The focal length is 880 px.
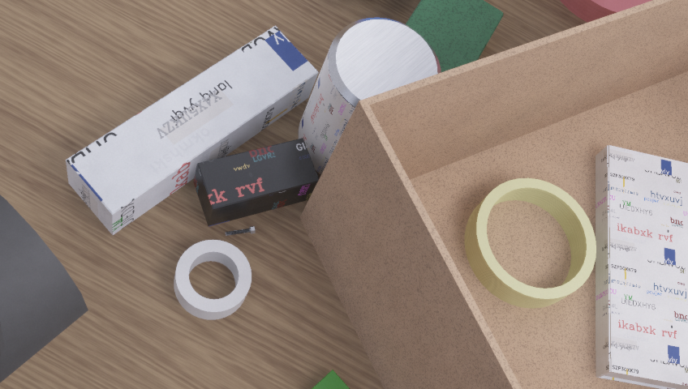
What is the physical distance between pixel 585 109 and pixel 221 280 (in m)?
0.322

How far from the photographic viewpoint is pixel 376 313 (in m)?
0.547

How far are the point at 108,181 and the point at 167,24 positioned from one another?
15.5 cm

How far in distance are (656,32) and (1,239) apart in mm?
436

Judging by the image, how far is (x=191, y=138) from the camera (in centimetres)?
57.7

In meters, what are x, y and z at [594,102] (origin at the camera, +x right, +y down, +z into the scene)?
(0.197, -0.073, 0.692)

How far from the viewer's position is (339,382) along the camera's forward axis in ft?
1.849

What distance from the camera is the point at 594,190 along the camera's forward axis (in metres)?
0.677

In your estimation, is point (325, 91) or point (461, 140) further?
point (461, 140)

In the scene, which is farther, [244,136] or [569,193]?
[569,193]

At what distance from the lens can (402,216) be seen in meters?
0.464

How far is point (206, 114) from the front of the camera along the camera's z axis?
586 mm

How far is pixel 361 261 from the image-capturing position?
53.8 cm

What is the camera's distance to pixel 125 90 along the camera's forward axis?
622 millimetres

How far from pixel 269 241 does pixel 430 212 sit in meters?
0.120

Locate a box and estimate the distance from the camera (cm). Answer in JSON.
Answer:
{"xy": [255, 181], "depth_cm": 58.1}

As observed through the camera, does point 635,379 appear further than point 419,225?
Yes

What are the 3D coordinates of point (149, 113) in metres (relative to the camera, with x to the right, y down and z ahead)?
(-0.128, -0.054, 0.577)
